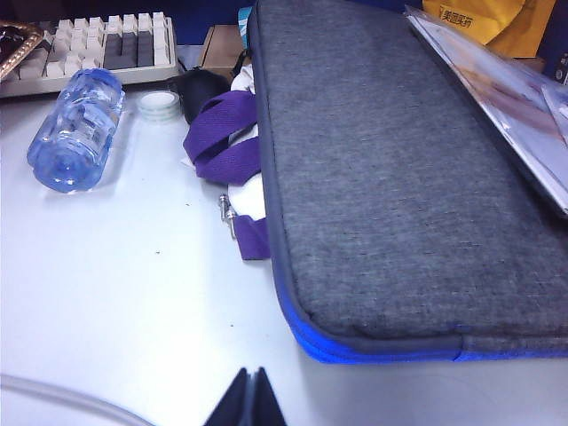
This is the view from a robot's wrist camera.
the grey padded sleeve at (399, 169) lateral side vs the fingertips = right
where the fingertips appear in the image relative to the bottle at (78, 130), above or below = below
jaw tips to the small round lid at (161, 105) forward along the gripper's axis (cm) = 37.3
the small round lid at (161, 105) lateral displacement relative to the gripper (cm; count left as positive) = 13.9
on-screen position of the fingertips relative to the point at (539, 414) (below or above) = above
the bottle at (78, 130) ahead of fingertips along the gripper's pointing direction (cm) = 25.0
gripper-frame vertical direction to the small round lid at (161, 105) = down
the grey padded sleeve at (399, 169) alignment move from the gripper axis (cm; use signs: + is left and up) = [-7.5, -2.8]
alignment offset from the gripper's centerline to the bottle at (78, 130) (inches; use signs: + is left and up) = [6.6, -1.3]
